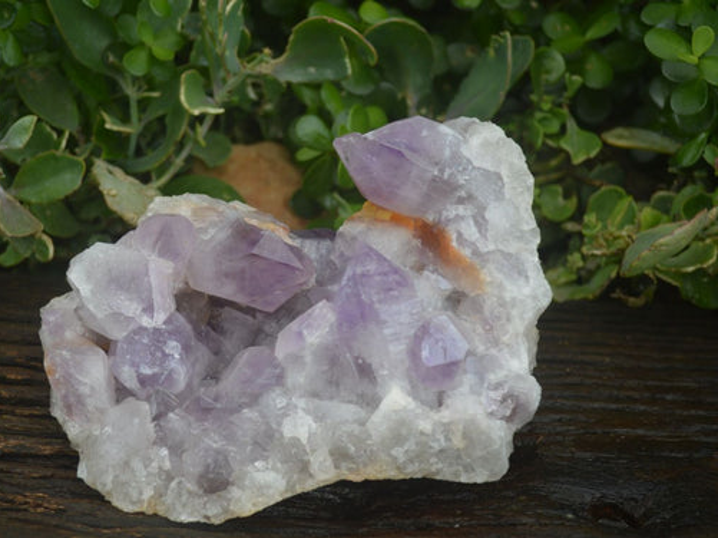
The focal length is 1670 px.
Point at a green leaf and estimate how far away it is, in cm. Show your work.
Position in the image: (320, 52)
Opposite edges: (260, 69), (367, 40)
Size in the image = √((367 − 260)² + (69 − 40)²) = 111 px
Actual size ≈ 3.9 cm
Distance from the camera = focal length × actual size ÷ size in the image = 1670 × 3.9 ÷ 111 = 58.7 cm
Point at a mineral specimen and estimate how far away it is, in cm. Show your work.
Position in the image: (307, 333)
Opposite edges: (62, 419), (535, 256)
Size in the image = √((535 − 62)² + (419 − 256)²) = 500 px
Actual size ≈ 14.9 cm
Distance from the camera = focal length × actual size ÷ size in the image = 1670 × 14.9 ÷ 500 = 49.8 cm
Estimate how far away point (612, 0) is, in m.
0.64
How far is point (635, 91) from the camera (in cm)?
67.7
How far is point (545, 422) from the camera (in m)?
0.54
